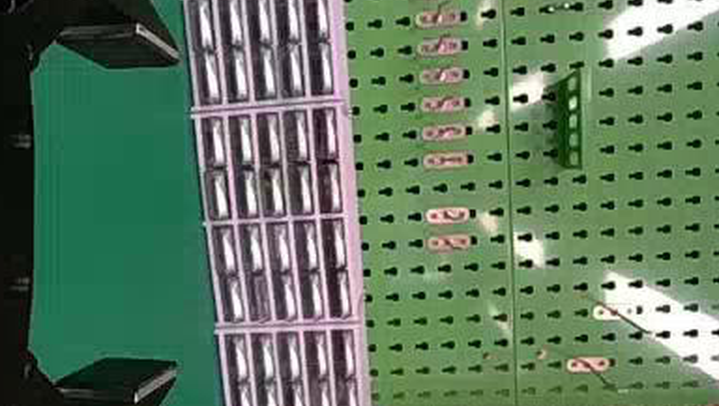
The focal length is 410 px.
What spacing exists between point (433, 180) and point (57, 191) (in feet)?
1.780

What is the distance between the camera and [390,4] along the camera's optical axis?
713mm

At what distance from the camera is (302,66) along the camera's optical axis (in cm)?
58.3

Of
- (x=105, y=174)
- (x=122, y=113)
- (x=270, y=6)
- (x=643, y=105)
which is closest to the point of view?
(x=105, y=174)

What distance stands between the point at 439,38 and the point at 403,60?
2.85 inches

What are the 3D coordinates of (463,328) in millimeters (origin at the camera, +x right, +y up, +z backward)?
(195, -236, -746)

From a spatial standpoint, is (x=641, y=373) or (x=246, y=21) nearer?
(x=246, y=21)

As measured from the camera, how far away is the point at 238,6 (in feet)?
1.922

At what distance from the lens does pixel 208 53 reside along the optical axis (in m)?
0.592

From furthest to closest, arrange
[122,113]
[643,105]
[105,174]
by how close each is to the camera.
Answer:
[643,105] → [122,113] → [105,174]

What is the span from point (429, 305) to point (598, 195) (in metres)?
0.362

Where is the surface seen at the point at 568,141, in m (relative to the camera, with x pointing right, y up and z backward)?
(0.355, 0.105, -0.676)

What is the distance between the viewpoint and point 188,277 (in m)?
0.568

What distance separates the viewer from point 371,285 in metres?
0.755

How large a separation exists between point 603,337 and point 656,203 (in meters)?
0.263

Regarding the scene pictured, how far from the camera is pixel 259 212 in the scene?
1.982 ft

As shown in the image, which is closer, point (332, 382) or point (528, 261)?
point (332, 382)

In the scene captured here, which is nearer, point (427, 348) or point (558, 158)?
point (558, 158)

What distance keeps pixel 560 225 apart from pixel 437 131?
280mm

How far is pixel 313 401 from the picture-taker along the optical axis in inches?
24.26

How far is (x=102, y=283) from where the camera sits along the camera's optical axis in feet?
1.356

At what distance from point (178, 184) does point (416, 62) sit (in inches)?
17.37

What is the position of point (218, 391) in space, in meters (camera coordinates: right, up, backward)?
(-0.217, -0.291, -0.617)
